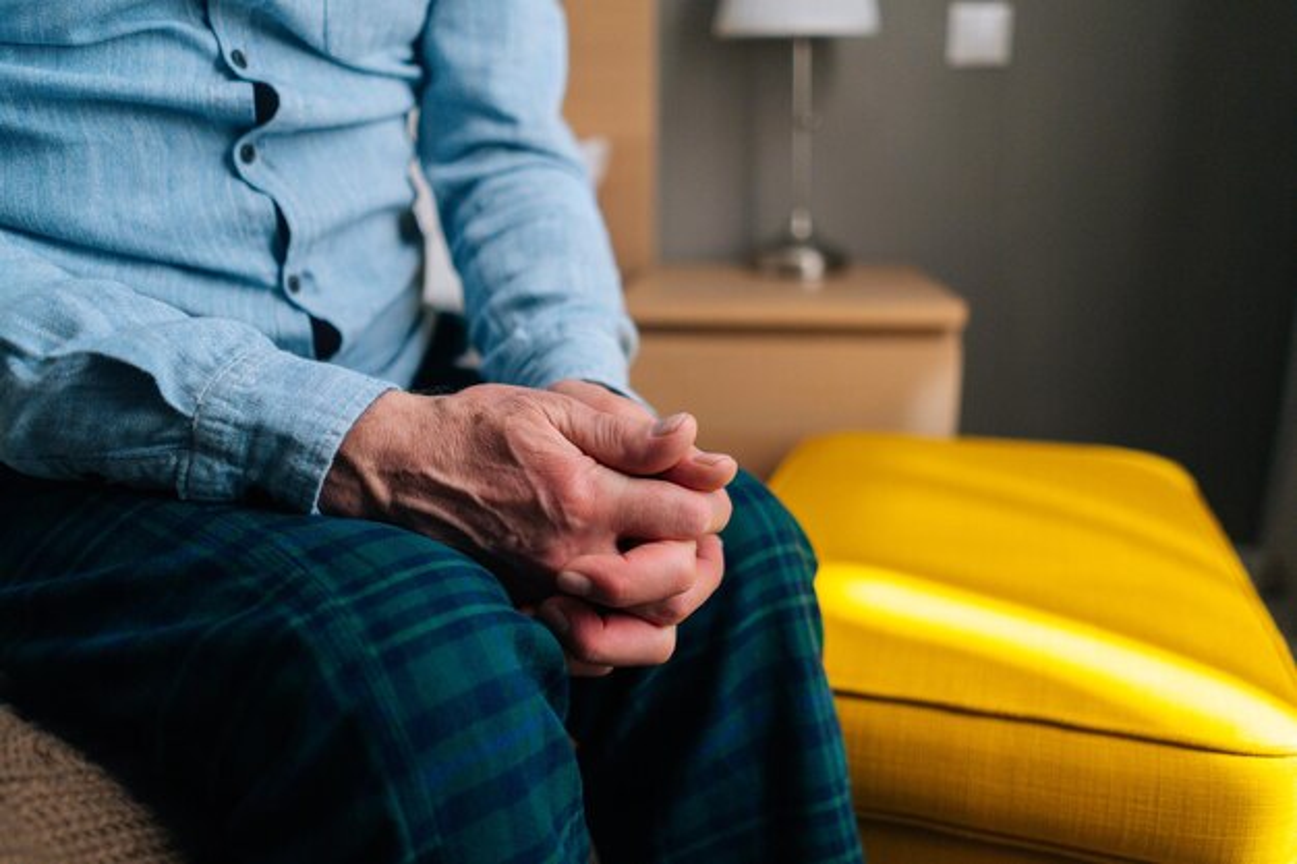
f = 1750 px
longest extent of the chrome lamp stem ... 0.30 meters
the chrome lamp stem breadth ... 0.02 meters
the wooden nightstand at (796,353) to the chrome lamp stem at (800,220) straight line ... 0.40 meters
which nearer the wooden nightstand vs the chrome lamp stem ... The wooden nightstand
